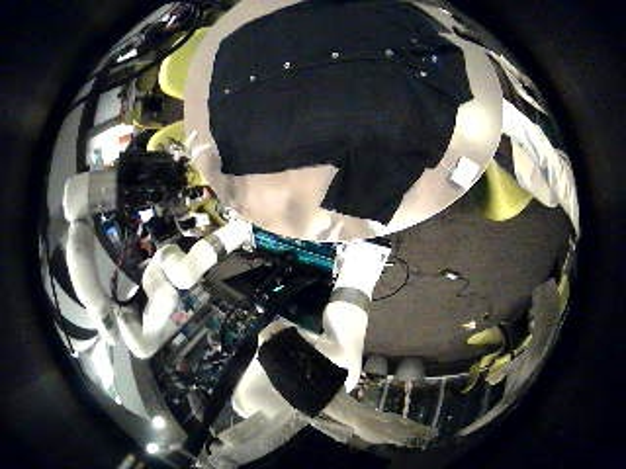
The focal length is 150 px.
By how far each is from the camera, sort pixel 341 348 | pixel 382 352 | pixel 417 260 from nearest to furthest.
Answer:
pixel 341 348 → pixel 417 260 → pixel 382 352

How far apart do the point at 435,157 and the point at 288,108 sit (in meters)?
0.270

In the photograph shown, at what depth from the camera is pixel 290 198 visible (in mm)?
336

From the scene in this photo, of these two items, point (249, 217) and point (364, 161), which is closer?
point (364, 161)

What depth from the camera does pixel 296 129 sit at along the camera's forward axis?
245 mm

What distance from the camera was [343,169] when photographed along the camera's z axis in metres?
0.236

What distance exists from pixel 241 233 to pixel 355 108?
50.5 centimetres

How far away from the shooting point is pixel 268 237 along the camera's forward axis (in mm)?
530

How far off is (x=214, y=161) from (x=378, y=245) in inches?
21.21

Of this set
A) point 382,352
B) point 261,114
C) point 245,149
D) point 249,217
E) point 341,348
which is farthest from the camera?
point 382,352

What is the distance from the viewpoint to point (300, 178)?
302 mm

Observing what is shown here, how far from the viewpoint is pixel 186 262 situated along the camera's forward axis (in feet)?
1.149

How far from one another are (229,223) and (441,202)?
2.016 ft

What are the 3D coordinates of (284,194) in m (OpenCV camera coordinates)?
(-0.055, -0.085, 0.337)

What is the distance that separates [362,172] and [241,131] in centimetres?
29.3

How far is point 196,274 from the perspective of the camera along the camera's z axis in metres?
0.364

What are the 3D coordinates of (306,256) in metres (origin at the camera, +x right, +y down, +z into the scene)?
(-0.006, 0.090, 0.497)

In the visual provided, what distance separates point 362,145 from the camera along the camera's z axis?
21.1cm

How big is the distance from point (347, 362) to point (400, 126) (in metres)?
0.372

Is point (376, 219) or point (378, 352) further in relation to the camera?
point (378, 352)

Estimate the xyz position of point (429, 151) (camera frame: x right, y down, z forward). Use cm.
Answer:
(19.0, -12.4, 17.0)

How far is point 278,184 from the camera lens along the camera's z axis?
0.331 metres
